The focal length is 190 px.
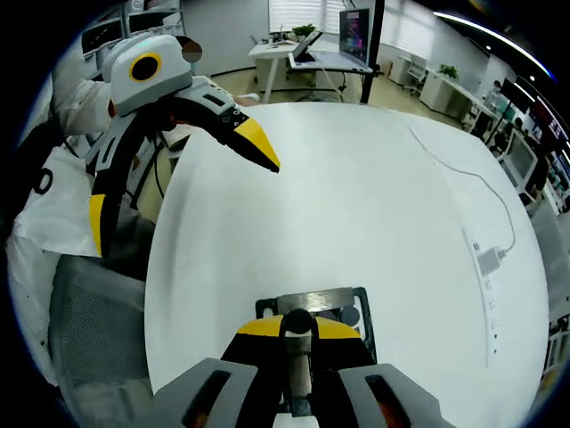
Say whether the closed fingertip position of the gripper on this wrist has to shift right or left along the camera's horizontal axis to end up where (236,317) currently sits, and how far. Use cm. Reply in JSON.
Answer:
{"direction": "left", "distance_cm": 7.3}

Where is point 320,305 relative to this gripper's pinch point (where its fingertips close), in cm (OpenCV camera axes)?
(2.2, 1.4, 4.7)

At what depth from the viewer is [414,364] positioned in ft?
0.54

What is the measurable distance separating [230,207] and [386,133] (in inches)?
15.95

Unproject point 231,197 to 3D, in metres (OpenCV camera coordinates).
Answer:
(-0.100, -0.048, 0.290)

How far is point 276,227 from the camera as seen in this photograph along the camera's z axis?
264 millimetres

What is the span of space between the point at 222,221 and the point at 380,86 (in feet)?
12.79

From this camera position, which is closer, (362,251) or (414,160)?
(362,251)

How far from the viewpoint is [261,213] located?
275 millimetres

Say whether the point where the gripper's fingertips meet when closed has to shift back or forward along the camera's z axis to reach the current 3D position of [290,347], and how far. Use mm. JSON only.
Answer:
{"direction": "forward", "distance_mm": 30}

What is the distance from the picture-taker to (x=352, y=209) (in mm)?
279

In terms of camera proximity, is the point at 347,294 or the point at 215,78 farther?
the point at 215,78

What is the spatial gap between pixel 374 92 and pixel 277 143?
3133mm

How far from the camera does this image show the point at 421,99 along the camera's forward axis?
7.664 ft

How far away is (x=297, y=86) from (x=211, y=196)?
2776mm

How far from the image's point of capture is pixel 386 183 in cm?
30.8

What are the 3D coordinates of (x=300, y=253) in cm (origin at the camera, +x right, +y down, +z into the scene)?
(0.9, 3.4, 24.6)

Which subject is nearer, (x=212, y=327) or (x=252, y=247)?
(x=212, y=327)

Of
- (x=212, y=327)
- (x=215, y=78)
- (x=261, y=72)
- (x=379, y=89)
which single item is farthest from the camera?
(x=215, y=78)

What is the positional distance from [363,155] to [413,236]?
186mm

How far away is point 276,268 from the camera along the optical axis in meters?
0.23

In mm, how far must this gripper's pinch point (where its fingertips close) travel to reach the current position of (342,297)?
69

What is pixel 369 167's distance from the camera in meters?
0.33

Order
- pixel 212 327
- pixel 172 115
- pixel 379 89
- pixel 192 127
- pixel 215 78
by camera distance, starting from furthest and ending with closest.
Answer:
pixel 215 78
pixel 379 89
pixel 192 127
pixel 212 327
pixel 172 115

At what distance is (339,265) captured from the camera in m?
0.24

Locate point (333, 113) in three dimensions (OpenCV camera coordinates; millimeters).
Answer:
(105, -299, 425)

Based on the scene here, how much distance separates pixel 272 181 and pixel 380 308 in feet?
0.82
